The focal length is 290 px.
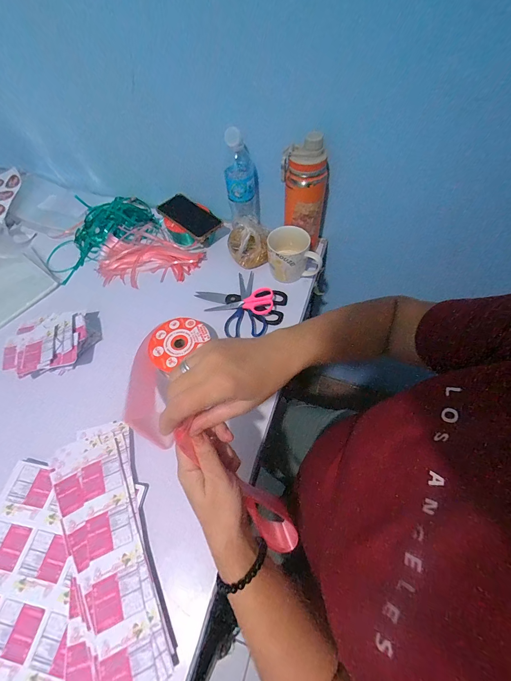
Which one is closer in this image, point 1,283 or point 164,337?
point 164,337

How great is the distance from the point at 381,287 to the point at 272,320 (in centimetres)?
38.9

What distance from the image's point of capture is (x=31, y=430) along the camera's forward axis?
493mm

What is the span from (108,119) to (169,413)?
2.392 ft

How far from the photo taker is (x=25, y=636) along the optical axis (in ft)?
1.17

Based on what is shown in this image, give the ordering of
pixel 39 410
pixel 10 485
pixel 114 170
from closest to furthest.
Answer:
pixel 10 485 → pixel 39 410 → pixel 114 170

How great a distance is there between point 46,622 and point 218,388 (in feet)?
1.34

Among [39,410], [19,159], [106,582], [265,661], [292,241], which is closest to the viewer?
[265,661]

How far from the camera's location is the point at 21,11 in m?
0.53

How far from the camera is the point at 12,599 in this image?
0.37 metres

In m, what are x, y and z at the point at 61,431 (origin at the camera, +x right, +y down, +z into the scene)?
(-0.326, 0.153, 0.483)

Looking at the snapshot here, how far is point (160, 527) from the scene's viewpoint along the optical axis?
419 mm

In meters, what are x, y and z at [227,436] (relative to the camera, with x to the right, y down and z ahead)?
(-0.032, 0.108, 0.320)

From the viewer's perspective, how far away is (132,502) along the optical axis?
16.53 inches

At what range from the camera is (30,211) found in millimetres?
802

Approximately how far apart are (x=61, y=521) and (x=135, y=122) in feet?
2.48

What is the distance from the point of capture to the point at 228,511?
289mm

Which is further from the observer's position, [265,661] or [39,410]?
[39,410]

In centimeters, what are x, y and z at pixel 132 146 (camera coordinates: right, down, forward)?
(-28.7, -45.3, 66.9)

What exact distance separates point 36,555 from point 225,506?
324mm

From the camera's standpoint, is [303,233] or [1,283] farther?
[1,283]

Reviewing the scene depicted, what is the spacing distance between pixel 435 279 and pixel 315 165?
42.5cm

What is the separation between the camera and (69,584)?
373mm
